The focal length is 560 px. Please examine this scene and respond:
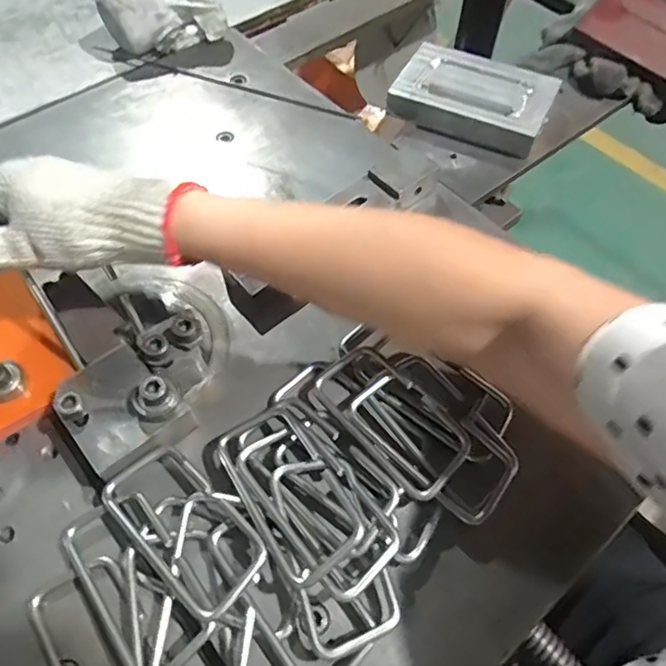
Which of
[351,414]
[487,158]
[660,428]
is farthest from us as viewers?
[487,158]

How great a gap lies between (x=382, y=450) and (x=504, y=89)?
1.245ft

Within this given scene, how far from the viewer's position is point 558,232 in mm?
1697

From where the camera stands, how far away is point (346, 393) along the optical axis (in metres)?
0.38

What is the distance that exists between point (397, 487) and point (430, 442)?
1.77 inches

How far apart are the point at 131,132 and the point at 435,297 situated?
0.38m

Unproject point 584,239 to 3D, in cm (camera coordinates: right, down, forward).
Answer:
(74.0, -27.6, 164.4)

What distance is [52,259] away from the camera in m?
0.34

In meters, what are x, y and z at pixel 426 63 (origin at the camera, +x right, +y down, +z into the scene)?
(0.092, -0.264, 0.546)

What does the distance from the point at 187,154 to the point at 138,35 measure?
0.16 meters

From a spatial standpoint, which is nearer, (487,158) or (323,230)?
(323,230)

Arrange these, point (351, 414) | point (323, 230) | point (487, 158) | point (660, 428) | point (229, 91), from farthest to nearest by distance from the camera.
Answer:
point (229, 91) → point (487, 158) → point (351, 414) → point (323, 230) → point (660, 428)

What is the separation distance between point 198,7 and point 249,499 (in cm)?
51.8

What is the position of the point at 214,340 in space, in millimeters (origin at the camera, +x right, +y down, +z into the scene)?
(-86, 5, 408)

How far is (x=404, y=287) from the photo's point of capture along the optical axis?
30.9 cm

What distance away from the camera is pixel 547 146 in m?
0.51

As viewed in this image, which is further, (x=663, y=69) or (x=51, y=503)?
(x=663, y=69)

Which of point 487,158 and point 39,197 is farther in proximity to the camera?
point 487,158

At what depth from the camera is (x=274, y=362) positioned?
0.41 meters

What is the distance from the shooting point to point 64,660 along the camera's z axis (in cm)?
30.0

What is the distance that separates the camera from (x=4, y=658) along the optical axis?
0.30 metres

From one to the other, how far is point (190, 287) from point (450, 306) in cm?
21.6

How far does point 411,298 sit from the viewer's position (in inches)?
12.24
